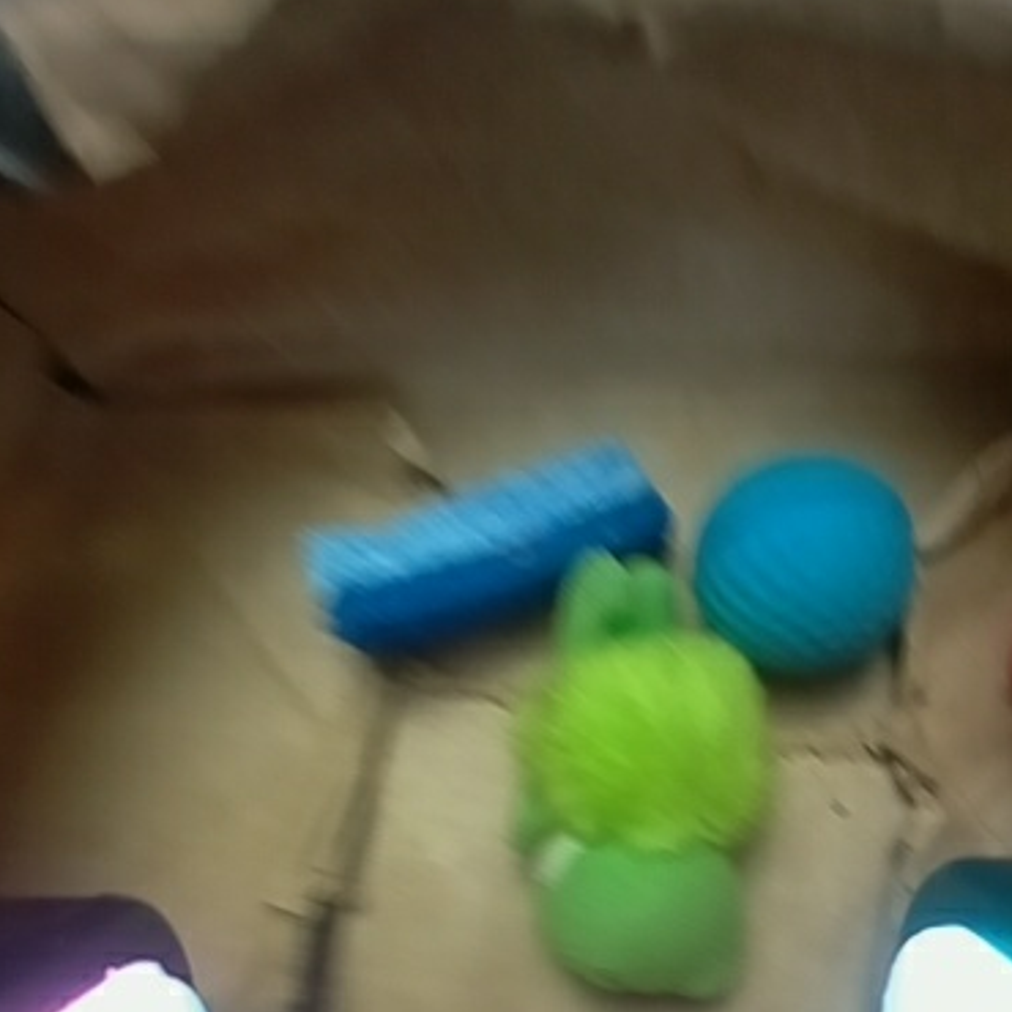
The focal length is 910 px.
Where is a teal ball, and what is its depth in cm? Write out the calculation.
Position in the image: (805, 567)
Edge pixels: (696, 567), (914, 567)
Apparent span = 914 - 696 = 218 px
Physical span ~ 3.7 cm
Depth = focal length * physical span / apparent span = 910 * 3.7 / 218 = 15.4 cm
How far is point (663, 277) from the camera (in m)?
0.190
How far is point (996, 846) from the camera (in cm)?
16.4
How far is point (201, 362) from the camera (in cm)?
21.0
